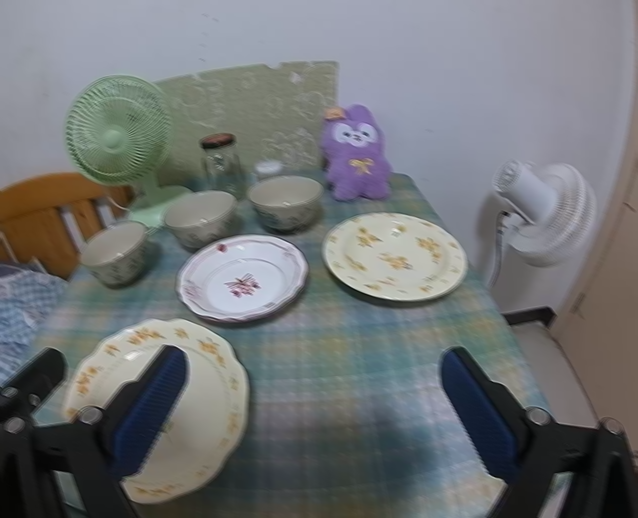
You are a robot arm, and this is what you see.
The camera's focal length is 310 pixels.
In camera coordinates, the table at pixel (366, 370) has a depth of 32.1 cm.
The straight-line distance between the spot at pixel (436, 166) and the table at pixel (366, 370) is 62.9 cm.
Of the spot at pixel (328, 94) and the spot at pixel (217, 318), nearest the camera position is the spot at pixel (217, 318).
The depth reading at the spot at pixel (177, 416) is 26.7 cm.
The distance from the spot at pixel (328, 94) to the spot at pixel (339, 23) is 17.5 cm.
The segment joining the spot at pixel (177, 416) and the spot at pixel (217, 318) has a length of 12.3 cm.
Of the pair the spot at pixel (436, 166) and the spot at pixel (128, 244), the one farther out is the spot at pixel (436, 166).
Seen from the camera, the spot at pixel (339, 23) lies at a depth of 53.9 cm.
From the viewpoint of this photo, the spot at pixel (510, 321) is 120.4 cm away.
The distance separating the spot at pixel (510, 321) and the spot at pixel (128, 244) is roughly 144.7 cm.
